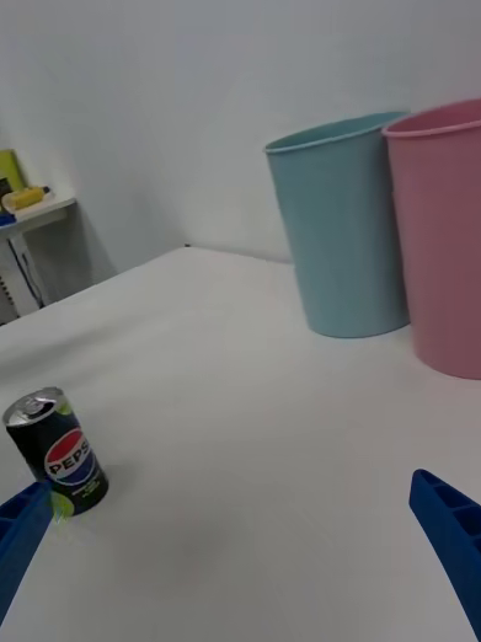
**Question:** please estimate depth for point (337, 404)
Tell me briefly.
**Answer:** The estimated depth of point (337, 404) from the camera is 18.3 inches.

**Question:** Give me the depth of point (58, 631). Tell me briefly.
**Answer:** From where the picture was taken, point (58, 631) is about 12.0 inches away.

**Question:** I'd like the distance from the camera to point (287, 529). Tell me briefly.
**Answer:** The distance between the lens and point (287, 529) is 13.4 inches.

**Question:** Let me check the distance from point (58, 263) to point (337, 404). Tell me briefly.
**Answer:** Straight-line distance, point (58, 263) to point (337, 404): 88.3 inches.

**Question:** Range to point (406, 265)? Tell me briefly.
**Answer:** Point (406, 265) is at a depth of 18.6 inches.

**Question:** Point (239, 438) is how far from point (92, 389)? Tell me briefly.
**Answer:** From point (92, 389) to point (239, 438) it is 9.9 inches.

